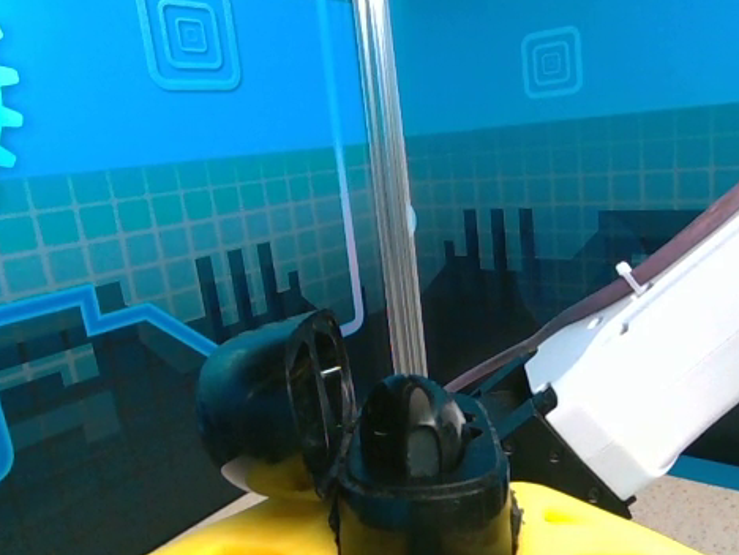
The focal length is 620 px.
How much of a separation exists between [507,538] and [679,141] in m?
0.689

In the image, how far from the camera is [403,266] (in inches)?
36.36

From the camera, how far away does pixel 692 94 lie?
630 millimetres

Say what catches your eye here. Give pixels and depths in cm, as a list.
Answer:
- charging case (422,541): 6.3 cm

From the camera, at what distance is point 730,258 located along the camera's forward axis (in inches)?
8.16

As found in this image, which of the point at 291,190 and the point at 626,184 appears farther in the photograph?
the point at 291,190

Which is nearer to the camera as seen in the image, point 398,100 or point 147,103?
point 147,103

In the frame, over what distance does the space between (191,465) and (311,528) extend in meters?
0.689

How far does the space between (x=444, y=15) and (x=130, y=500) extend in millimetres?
690

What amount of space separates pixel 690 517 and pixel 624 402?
484 millimetres

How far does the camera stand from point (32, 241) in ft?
1.919

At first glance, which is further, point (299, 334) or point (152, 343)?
point (152, 343)

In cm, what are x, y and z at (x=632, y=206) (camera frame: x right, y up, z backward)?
(30.8, 8.3, -69.8)

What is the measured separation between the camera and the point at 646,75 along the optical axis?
2.152 ft

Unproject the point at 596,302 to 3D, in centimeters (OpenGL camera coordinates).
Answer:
(9.6, -1.1, -25.3)

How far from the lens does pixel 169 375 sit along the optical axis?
68.7 centimetres

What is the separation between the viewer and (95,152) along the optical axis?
2.046 feet

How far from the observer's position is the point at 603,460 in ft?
0.713
